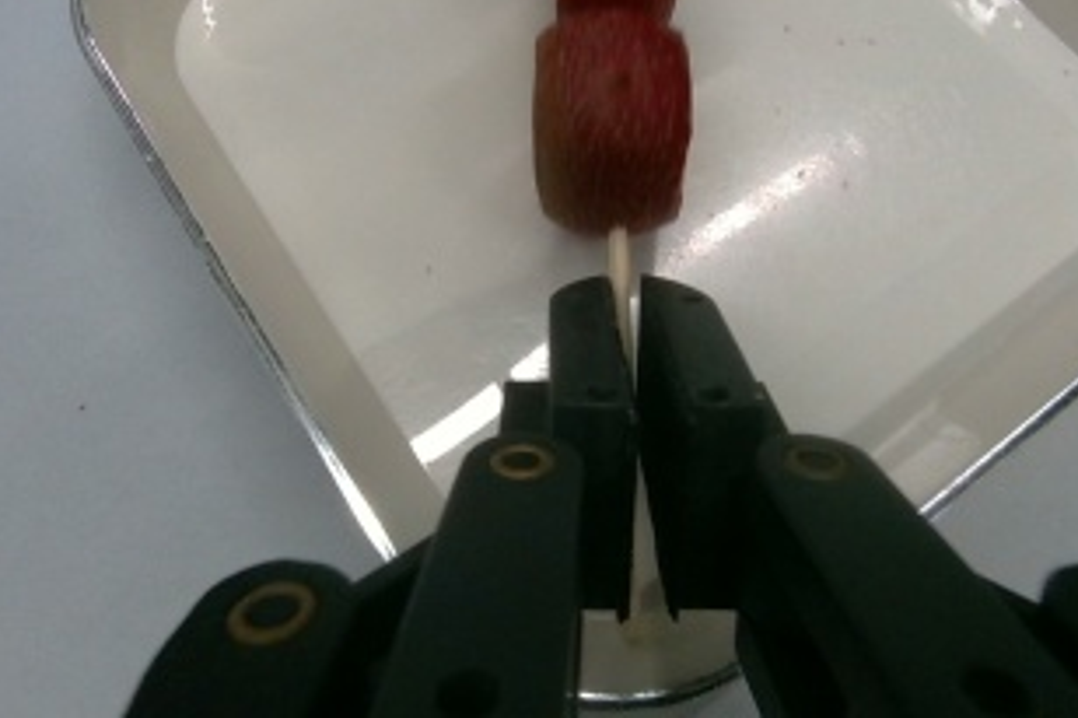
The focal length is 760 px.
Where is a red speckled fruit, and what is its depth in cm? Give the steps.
Position in the image: (610, 110)
Endpoints: (612, 12), (612, 229)
Size in the image = 229 - 12 = 217 px
True size ≈ 2.6 cm
Depth = focal length * true size / size in the image = 760 * 2.6 / 217 = 9.1 cm
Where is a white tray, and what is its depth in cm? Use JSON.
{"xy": [992, 141], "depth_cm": 12.9}
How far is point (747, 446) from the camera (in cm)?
7.4
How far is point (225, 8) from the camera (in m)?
0.14
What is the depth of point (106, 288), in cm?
12.0
